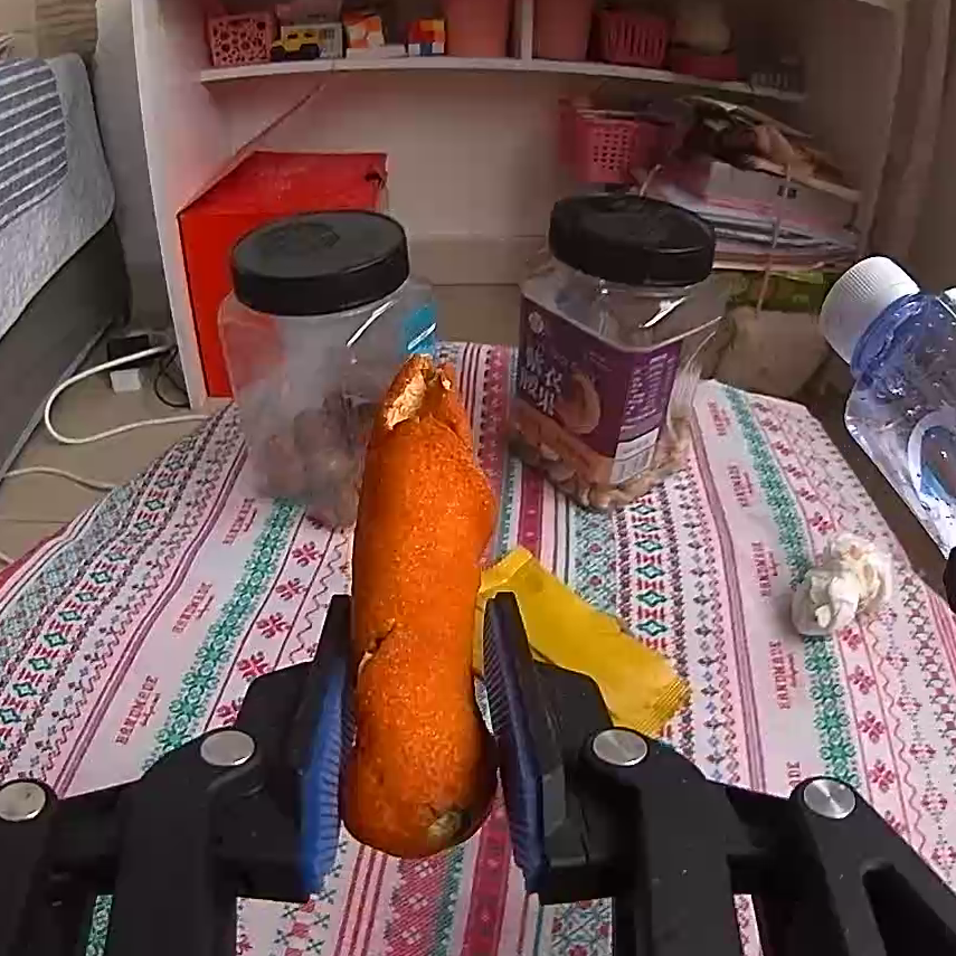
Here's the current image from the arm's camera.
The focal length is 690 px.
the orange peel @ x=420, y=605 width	0.02 m
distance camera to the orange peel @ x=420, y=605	0.10 m
